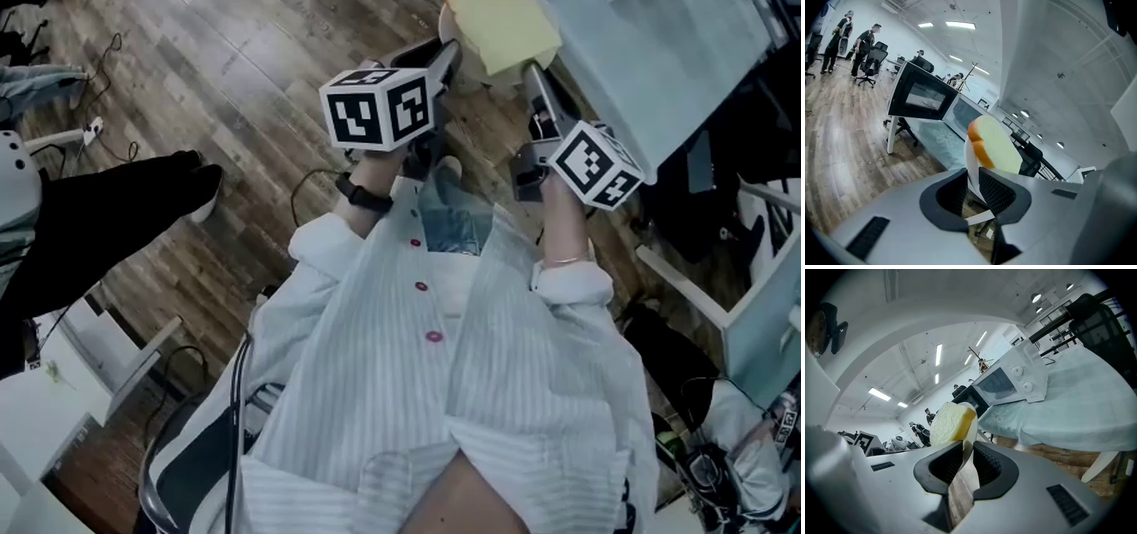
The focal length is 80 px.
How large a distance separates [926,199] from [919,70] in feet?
1.35

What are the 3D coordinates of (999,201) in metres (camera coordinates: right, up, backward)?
(0.028, -0.070, -0.069)

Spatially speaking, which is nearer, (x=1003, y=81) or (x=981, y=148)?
(x=981, y=148)

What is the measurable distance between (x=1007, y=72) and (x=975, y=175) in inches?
93.33

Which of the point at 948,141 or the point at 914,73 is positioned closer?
the point at 914,73

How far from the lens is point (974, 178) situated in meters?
0.11

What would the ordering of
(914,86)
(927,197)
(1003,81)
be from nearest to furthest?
(927,197) < (914,86) < (1003,81)

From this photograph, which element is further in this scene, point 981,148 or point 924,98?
point 924,98

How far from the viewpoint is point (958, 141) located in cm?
51.2

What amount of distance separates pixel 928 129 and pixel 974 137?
398 millimetres

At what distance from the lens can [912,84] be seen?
284 mm

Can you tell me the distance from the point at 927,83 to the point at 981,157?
1.356 ft

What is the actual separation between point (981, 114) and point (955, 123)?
0.622 ft

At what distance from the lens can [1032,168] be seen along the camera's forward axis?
3.121ft

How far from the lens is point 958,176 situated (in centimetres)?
8.7

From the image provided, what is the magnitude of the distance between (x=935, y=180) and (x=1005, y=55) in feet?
6.59

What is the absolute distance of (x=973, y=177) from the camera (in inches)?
4.33

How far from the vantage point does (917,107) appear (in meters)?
0.39

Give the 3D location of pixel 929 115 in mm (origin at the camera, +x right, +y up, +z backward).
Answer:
(-250, 104, -469)

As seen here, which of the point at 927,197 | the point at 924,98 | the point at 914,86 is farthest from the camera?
the point at 924,98

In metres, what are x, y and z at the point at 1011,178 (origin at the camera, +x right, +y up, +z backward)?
(0.041, -0.047, -0.074)

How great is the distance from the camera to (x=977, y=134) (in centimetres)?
11.6

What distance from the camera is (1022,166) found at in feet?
3.16
